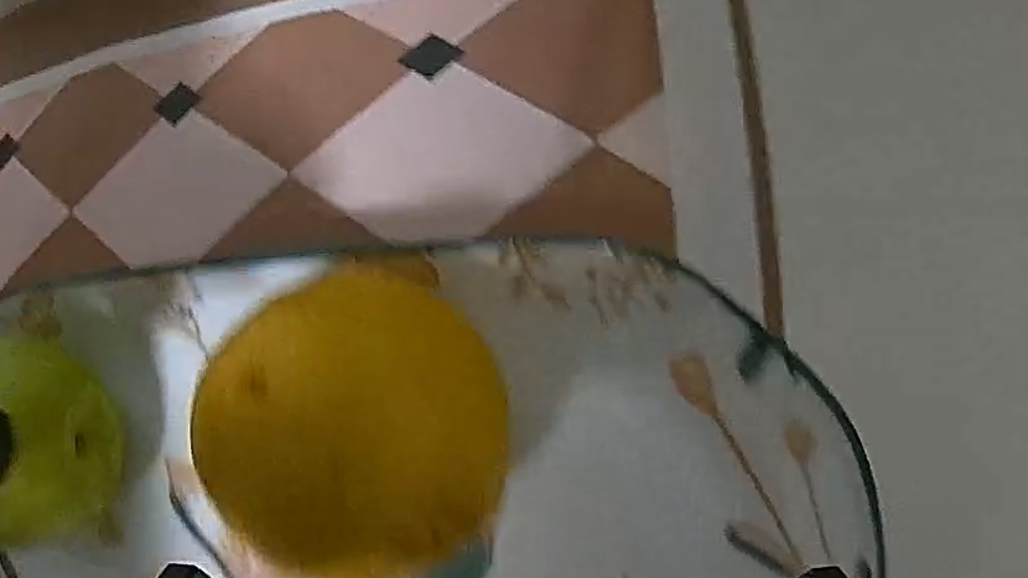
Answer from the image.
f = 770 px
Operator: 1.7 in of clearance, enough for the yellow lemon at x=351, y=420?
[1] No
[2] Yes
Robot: 1
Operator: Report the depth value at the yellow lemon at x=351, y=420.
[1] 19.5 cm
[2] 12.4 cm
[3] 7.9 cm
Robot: 2
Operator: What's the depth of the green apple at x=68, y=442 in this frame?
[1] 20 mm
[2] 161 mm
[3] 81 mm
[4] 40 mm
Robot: 2
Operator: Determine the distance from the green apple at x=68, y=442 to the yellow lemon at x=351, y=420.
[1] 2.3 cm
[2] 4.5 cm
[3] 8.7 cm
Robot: 3
